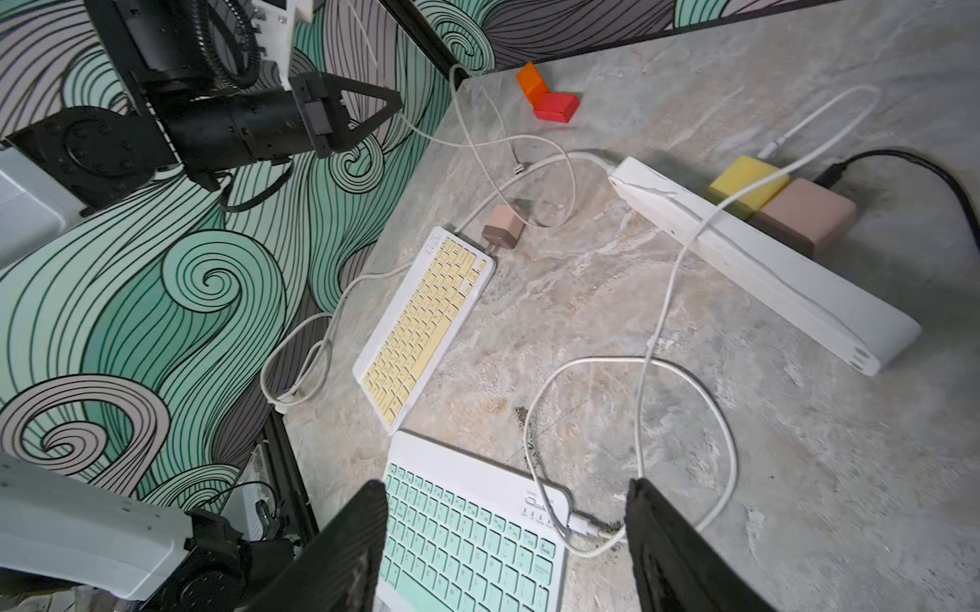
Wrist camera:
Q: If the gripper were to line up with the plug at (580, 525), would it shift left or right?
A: right
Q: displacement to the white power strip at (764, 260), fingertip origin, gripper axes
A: 16.5 centimeters right, then 1.3 centimeters up, then 14.4 centimeters forward
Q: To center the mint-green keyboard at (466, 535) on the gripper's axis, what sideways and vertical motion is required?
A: 3.2 centimeters left, then 23.9 centimeters down
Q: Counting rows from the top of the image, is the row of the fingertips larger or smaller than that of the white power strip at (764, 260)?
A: larger
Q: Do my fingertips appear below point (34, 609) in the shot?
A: no
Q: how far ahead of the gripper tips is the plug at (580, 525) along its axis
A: 10.4 centimeters
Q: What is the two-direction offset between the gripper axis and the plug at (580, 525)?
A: 6.1 centimeters right, then 17.4 centimeters down
